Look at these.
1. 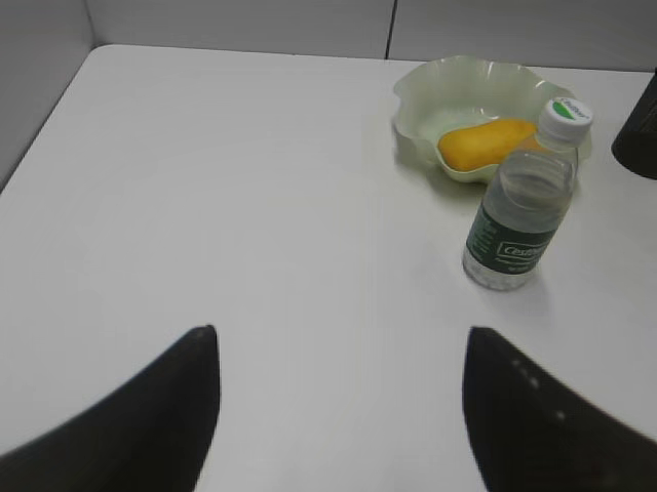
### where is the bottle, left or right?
right

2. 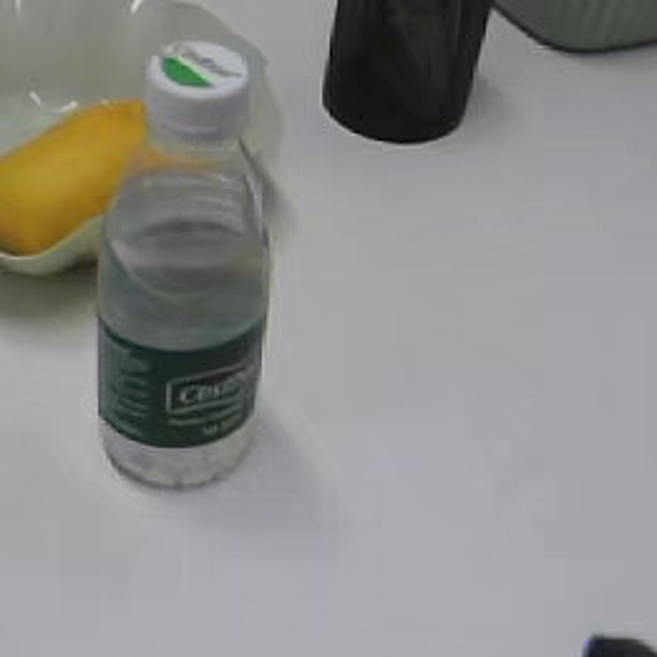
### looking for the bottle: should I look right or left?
left

